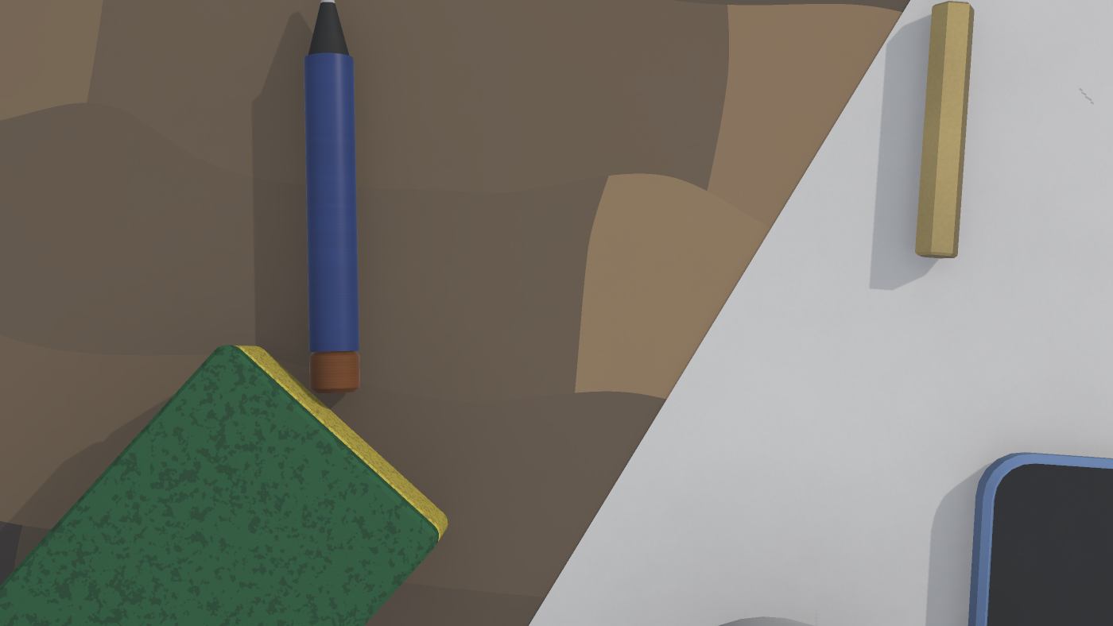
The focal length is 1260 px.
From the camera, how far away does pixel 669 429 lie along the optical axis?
0.943 feet

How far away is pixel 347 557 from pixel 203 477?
3.4 cm

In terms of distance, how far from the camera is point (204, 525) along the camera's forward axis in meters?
0.260

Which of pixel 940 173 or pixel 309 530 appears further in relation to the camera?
pixel 940 173

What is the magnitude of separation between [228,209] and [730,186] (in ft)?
0.379

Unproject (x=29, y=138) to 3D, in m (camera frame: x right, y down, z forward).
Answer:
(-0.122, -0.040, 0.290)

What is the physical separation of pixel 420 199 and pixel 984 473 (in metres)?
0.143

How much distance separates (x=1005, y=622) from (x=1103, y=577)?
24 millimetres

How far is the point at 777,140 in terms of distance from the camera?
0.951ft

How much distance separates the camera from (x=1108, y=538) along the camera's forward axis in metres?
0.278

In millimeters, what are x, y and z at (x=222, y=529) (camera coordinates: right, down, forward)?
(-69, 45, 260)

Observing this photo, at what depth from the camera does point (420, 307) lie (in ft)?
0.948

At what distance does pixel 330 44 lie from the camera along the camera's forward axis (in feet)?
0.922

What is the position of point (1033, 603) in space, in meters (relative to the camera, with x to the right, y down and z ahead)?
(0.105, 0.064, 0.278)

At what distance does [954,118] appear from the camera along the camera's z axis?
28.1cm

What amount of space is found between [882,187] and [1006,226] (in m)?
0.029

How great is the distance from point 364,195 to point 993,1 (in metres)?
0.152

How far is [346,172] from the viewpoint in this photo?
28.0 cm

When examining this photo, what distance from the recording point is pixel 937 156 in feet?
0.921

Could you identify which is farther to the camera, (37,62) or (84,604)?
(37,62)

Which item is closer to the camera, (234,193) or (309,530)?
(309,530)
